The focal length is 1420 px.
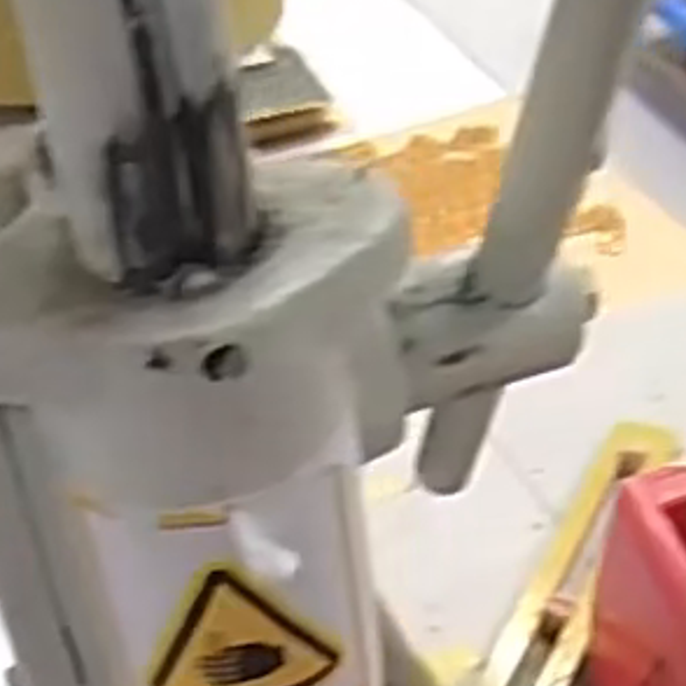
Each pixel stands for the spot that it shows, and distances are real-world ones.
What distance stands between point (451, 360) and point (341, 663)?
76 millimetres

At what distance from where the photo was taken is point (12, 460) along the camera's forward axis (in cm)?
26.1

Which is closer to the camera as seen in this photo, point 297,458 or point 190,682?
point 297,458

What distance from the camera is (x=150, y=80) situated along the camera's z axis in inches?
8.76

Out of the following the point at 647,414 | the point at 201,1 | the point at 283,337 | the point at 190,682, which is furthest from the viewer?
the point at 647,414

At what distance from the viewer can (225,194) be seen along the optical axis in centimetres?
23.7

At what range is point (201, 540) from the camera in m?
0.251

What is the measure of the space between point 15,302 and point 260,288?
4.0 cm

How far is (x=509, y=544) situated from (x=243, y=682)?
29.9 cm

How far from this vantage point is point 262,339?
0.236 m

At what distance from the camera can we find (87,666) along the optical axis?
292 mm

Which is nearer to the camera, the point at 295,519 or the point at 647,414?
the point at 295,519

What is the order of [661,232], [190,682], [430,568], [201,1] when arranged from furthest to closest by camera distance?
[661,232] → [430,568] → [190,682] → [201,1]

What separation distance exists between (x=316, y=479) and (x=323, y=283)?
3.7 centimetres

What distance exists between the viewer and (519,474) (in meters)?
0.599

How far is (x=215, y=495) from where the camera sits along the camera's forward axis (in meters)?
0.250

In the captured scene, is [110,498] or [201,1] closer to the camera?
[201,1]

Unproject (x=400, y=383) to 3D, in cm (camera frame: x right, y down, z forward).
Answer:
(1.3, 0.9, 31.7)

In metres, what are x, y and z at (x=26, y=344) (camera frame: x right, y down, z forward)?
(-0.051, 0.001, 0.234)

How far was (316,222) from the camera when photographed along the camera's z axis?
252 millimetres

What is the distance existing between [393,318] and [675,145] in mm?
645

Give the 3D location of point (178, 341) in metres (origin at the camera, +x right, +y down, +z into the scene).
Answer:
(-0.026, 0.000, 0.230)

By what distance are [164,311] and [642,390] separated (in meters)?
0.431
